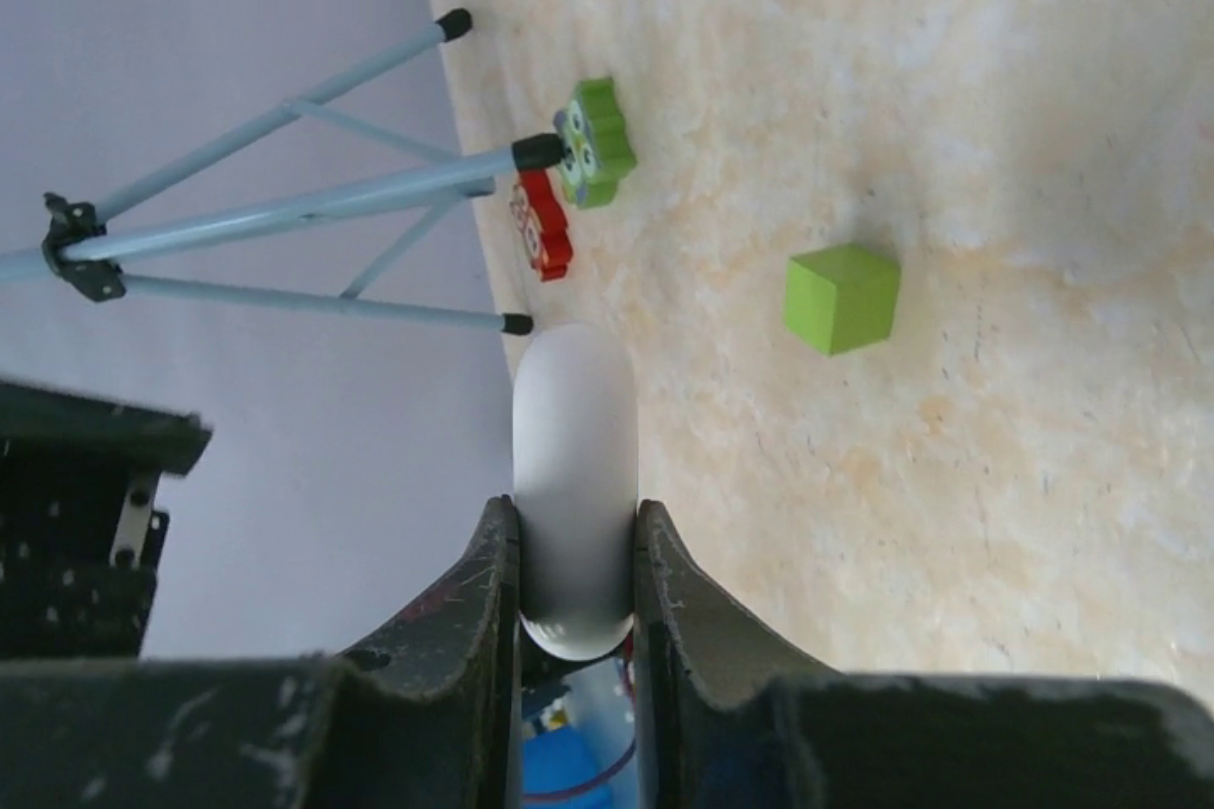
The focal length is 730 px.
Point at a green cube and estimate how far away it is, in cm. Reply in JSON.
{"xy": [840, 286], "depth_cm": 21.8}
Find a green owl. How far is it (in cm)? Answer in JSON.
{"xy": [596, 163], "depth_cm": 37.4}
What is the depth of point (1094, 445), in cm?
18.1
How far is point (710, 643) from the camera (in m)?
0.077
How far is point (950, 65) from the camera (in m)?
0.190
